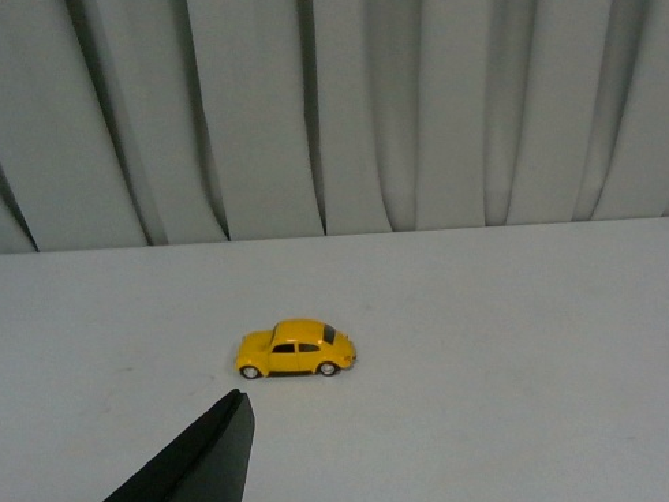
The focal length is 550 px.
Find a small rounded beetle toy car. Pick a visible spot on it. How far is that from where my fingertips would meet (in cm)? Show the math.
Where the fingertips would meet: at (446, 393), depth ~ 10.0 cm
Small rounded beetle toy car: at (301, 345), depth ~ 46.6 cm
Ahead = object depth - fingertip depth = 46.6 - 10.0 = 36.6 cm
Right of the fingertips ~ -9.5 cm
Down from the fingertips ~ 4.1 cm
Total distance = sqrt(ahead**2 + right**2 + down**2) = sqrt(36.6**2 + (-9.5)**2 + 4.1**2) = 38.0 cm
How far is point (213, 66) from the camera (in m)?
0.561
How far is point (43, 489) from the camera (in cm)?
39.8
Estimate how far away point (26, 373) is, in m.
0.510
